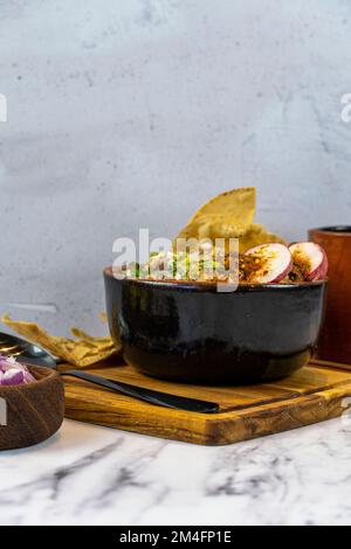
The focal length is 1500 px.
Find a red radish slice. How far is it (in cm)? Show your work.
Location: (269, 263)
Edges: (246, 279), (289, 252)
Span in the image = √((289 − 246)² + (279 − 252)²) = 51 px
True span ≈ 3.3 cm
Distance from the camera = focal length × true span ÷ span in the image = 1500 × 3.3 ÷ 51 = 97.1 cm
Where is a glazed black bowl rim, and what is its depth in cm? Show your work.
Location: (212, 286)
Edges: (104, 275), (324, 284)
Span in the image = √((324 − 104)² + (284 − 275)²) = 220 px
True span ≈ 13.6 cm
Distance from the camera = focal length × true span ÷ span in the image = 1500 × 13.6 ÷ 220 = 92.7 cm
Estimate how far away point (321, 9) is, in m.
1.140
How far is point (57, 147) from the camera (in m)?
1.110
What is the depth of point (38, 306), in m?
1.120
